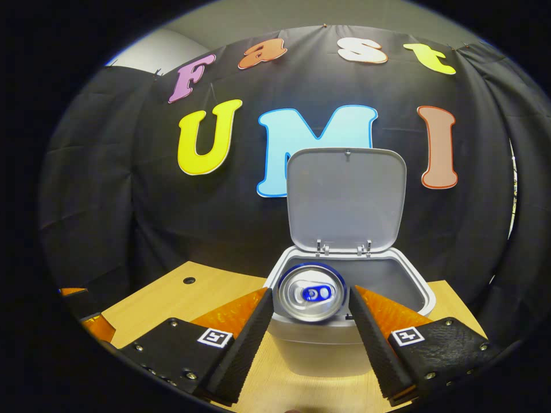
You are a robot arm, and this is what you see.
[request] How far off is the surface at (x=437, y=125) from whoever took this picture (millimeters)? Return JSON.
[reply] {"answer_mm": 322}
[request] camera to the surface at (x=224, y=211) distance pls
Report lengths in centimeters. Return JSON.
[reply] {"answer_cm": 60.0}
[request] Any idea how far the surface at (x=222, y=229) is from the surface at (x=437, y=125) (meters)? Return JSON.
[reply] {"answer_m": 0.799}
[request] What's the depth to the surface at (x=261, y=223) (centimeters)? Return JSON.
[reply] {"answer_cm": 56.0}
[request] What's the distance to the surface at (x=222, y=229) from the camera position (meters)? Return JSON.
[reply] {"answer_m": 0.624}
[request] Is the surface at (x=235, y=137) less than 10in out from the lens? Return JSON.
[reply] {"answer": false}
